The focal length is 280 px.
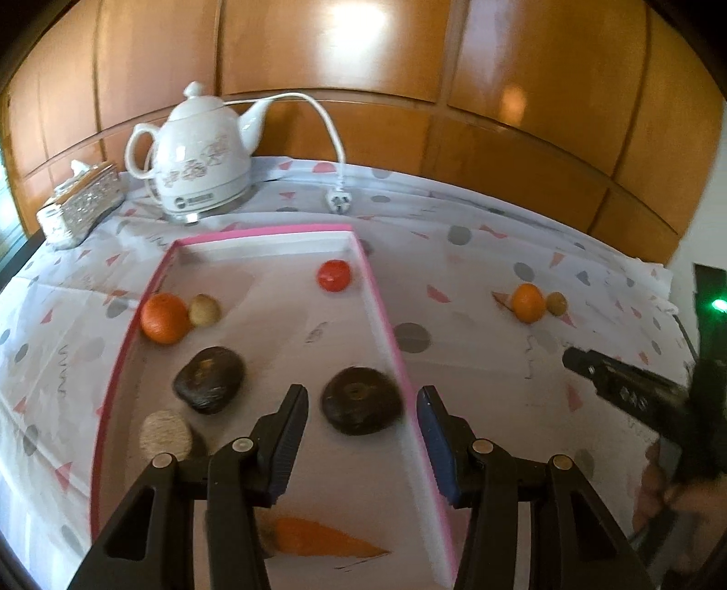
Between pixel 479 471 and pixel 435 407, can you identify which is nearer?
pixel 479 471

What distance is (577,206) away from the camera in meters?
0.420

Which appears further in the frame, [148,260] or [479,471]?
[148,260]

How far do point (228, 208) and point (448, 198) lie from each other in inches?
13.46

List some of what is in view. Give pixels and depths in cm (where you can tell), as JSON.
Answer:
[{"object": "carrot", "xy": [323, 538], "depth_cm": 9.2}, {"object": "white teapot", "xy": [201, 159], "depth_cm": 27.6}, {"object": "red fruit", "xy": [334, 274], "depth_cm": 22.3}, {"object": "small tan fruit", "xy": [205, 309], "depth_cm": 18.1}, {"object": "pink-rimmed white tray", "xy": [388, 339], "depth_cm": 17.3}, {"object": "silver tissue box", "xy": [82, 204]}]

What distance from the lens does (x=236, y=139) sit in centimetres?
30.0

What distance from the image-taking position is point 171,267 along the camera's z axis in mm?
221

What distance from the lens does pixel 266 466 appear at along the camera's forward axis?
65 millimetres

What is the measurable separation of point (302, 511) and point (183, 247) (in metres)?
0.252

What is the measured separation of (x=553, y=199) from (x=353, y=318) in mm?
472

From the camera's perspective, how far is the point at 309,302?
8.82 inches

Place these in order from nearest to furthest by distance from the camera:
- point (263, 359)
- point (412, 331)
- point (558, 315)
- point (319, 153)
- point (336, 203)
1. point (263, 359)
2. point (412, 331)
3. point (558, 315)
4. point (336, 203)
5. point (319, 153)

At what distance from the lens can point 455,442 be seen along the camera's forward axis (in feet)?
0.243

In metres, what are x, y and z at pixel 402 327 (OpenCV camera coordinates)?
(0.030, 0.026, 0.219)

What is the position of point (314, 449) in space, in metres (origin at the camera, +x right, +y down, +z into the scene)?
(-0.028, 0.087, 0.139)

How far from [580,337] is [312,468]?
310mm

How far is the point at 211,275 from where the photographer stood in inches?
9.31

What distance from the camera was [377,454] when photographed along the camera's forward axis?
0.141m
